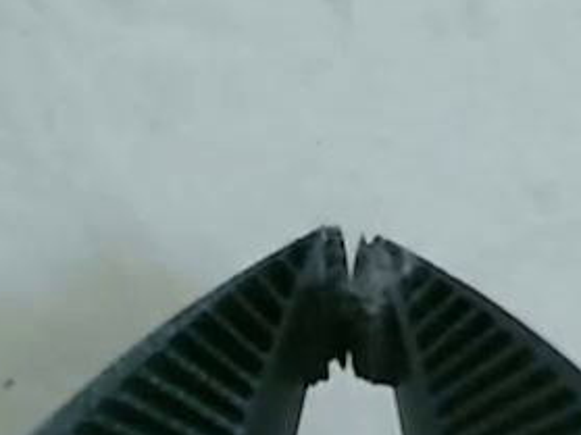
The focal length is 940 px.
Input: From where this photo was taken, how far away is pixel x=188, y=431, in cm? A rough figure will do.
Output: 10 cm, roughly.
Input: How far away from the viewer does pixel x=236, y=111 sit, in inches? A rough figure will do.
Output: 6 in from the camera.
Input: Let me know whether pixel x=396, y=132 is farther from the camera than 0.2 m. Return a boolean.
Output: False
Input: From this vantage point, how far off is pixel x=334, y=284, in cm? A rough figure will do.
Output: Looks like 12 cm.
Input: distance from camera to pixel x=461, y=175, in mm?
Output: The depth is 157 mm.
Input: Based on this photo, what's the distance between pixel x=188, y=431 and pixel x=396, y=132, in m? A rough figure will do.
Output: ~0.07 m
